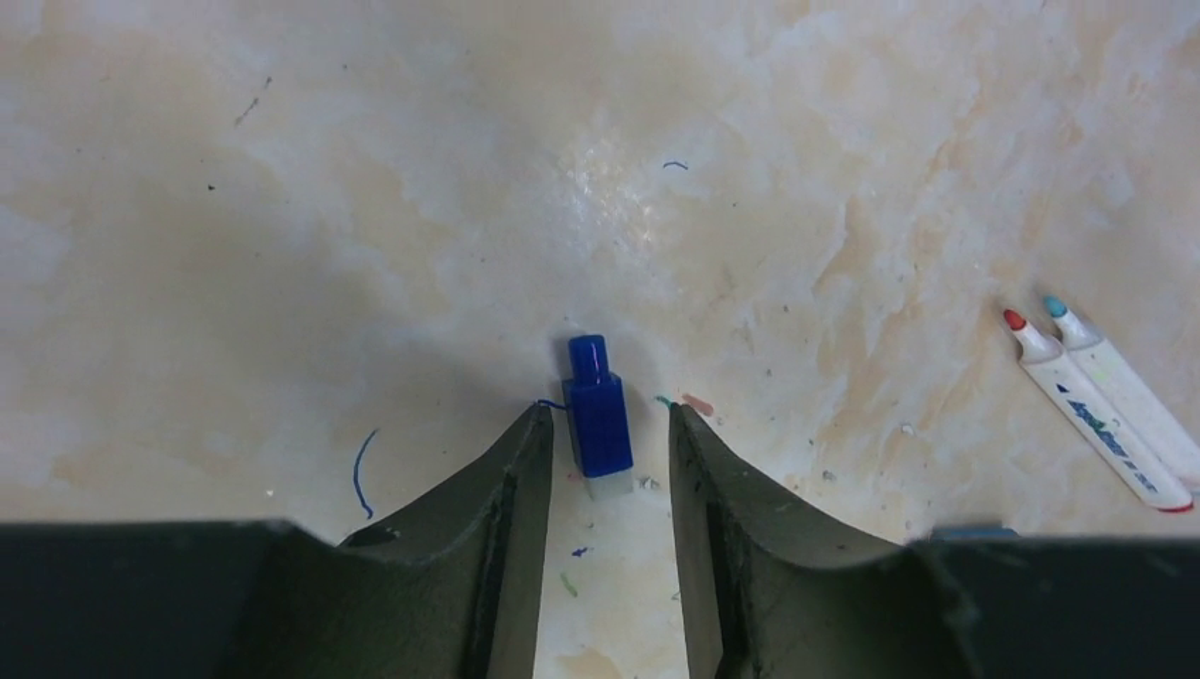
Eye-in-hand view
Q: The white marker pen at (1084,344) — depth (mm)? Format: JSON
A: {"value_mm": 187}
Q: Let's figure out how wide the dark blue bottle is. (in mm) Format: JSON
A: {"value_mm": 14}
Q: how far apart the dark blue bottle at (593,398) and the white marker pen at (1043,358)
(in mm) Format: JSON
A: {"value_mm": 143}
